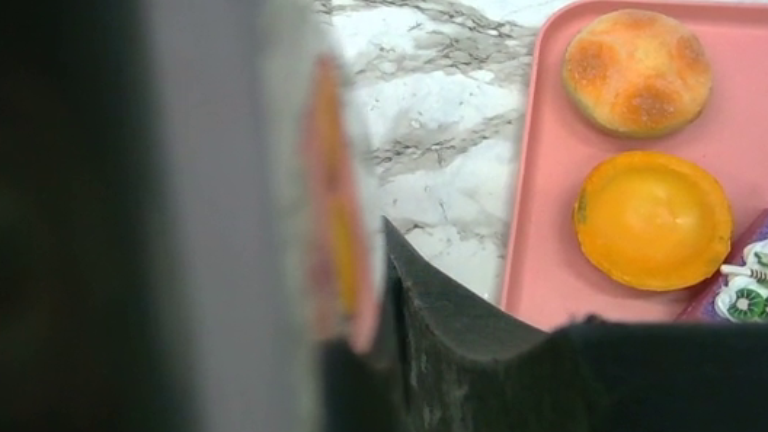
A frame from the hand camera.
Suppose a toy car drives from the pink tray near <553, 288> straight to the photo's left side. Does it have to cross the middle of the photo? yes
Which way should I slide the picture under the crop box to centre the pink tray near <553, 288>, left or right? left
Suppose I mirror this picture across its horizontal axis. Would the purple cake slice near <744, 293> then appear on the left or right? right
